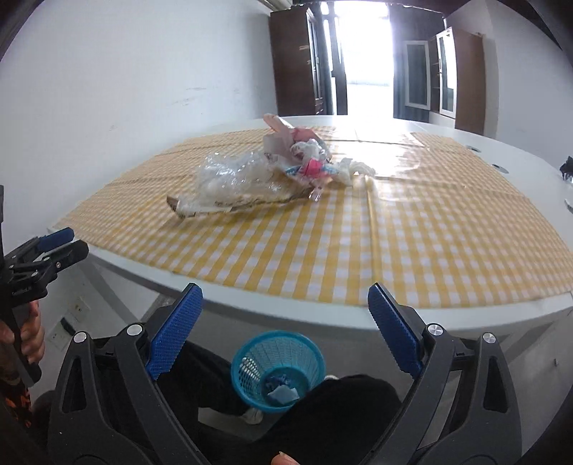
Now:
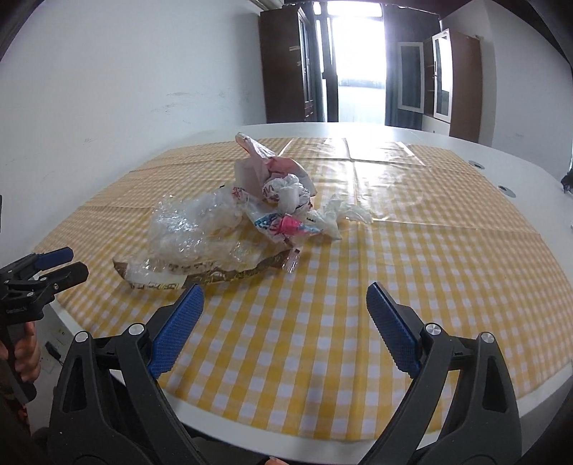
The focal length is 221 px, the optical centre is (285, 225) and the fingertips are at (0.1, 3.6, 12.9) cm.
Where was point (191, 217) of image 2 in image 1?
[233, 168]
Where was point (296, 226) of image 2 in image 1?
[319, 168]
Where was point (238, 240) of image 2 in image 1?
[273, 183]
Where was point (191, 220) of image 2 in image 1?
[235, 169]
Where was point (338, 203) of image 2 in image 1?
[349, 160]
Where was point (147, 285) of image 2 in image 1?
[198, 212]
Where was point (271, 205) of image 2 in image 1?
[296, 162]
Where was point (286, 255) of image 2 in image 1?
[311, 189]
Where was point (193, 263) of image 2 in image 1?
[235, 200]
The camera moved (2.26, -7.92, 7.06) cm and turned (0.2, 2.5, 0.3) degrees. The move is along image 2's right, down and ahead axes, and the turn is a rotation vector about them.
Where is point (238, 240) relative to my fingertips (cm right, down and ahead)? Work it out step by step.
In image 1: (273, 183)
Lens distortion: small
Corrected for the turn = (273, 183) rotated by (-0.2, -2.5, -0.3) degrees = (263, 184)
Parallax in y = 184 - 240 = -56 px
Pixels from centre = 184 - 225 = -41 px
Depth = (focal length * move down - pixels from centre * move ahead) / parallax = (221 * (-7.92) - (-41) * 7.06) / (-56) = (-1750.32 - (-289.46)) / (-56) = -1460.86 / (-56) = 26.1 cm
Right of the camera = (x - centre x) * depth / focal length = (238 - 285) * 26.1 / 221 = -5.6 cm
Down from the camera = (y - centre y) * depth / focal length = (240 - 225) * 26.1 / 221 = 1.8 cm
From the fingertips = (right, down, depth) - fingertips = (-5.6, 1.8, 26.1) - (0.1, 3.6, 12.9) = (-5.7, -1.8, 13.2) cm
Would closing now pinch that exact spot? no
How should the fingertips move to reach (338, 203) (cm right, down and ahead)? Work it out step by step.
In image 1: (349, 160)
Lens distortion: too large to triangulate
Depth ≈ 28.3 cm
Right of the camera ≈ 7.0 cm
Down from the camera ≈ -2.9 cm
From the fingertips = (right, down, depth) - fingertips = (7.0, -2.9, 28.3) - (0.1, 3.6, 12.9) = (6.9, -6.5, 15.4) cm
Would closing now pinch that exact spot? no
